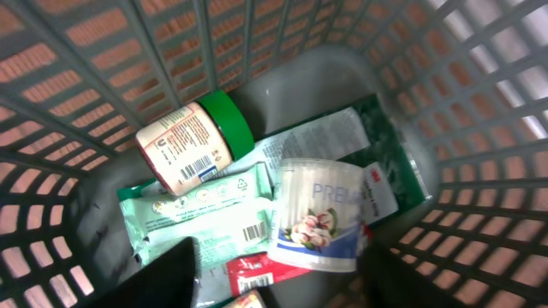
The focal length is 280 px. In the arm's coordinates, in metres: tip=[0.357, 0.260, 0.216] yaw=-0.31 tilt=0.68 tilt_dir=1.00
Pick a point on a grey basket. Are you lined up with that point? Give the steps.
Grey basket: at (109, 61)
Going straight down, the gripper lands at: (237, 226)
Error right in the image ≈ -0.082 m
Error up in the image ≈ 0.095 m
Image right, in the arm's axes = (cos(yaw), sin(yaw)) = (cos(-0.31), sin(-0.31)) = (0.952, -0.305)
Image up, in the arm's axes = (-sin(yaw), cos(yaw)) = (0.305, 0.952)
Move = error right × image right + error up × image up = -0.082 × (0.952, -0.305) + 0.095 × (0.305, 0.952) = (-0.049, 0.115) m
Goal = tip + move = (0.357, 0.260) + (-0.049, 0.115) = (0.308, 0.375) m
Distance to move = √((-0.049)² + 0.115²) = 0.125 m
Lined up (within 0.02 m)? 0.125 ≥ 0.02, so no
